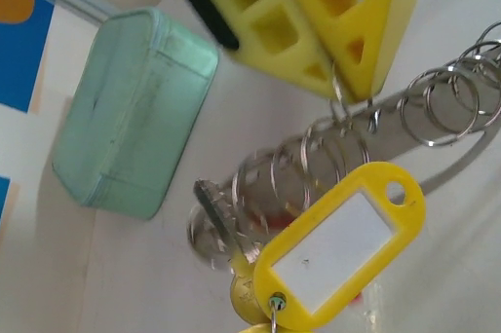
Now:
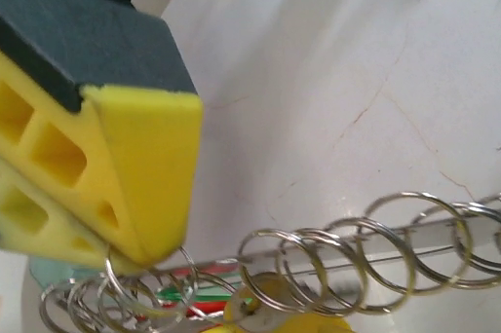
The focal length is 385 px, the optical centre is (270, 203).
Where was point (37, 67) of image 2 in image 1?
moved
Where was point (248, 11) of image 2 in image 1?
out of view
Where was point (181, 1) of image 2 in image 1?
out of view
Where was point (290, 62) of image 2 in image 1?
hidden
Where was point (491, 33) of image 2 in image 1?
out of view
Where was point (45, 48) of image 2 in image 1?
out of view
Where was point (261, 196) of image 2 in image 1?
hidden
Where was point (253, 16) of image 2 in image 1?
out of view
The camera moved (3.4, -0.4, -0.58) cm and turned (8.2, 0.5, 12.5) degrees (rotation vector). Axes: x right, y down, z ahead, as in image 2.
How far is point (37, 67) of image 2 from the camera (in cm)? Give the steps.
Match in image 1: it moved, so can't triangulate
Depth ~ 6.6 cm
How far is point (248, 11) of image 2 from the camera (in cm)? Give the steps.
Match in image 1: out of view, so can't triangulate
Depth ~ 41.8 cm
